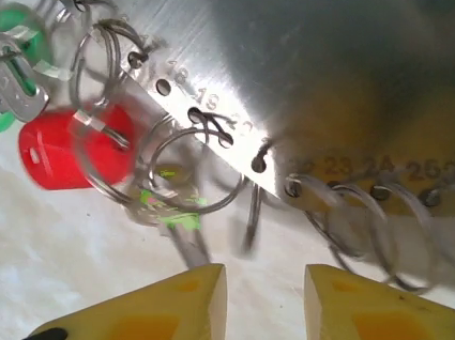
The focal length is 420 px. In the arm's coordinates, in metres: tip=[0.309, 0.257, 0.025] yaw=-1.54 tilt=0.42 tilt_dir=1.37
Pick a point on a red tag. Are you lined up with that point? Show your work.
Red tag: pixel (45, 139)
Spot straight below the gripper: (290, 245)
Gap right in the picture: about -0.071 m
Gap up in the picture: about 0.020 m
Picture right, in the arm's axes = (cos(yaw), sin(yaw)) = (cos(-1.54), sin(-1.54)) = (0.031, -1.000)
Picture up, in the arm's axes = (-sin(yaw), cos(yaw)) = (1.000, 0.031)
Move = gap right * picture right + gap up * picture up = -0.071 * (0.031, -1.000) + 0.020 * (1.000, 0.031) = (0.018, 0.072) m
Goal = tip + move = (0.309, 0.257) + (0.018, 0.072) = (0.327, 0.329) m
Distance to move = sqrt(0.018^2 + 0.072^2) = 0.074 m
Lined up (within 0.02 m)? 0.074 >= 0.02, so no
